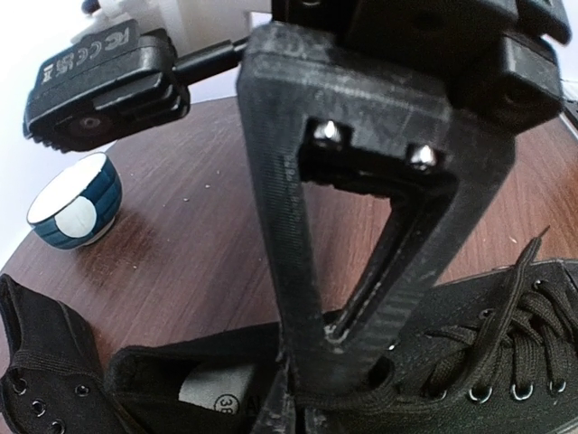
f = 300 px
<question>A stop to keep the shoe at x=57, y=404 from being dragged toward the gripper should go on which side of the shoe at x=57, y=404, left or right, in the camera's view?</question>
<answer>right</answer>
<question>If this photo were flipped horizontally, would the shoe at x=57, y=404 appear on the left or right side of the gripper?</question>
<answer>right</answer>
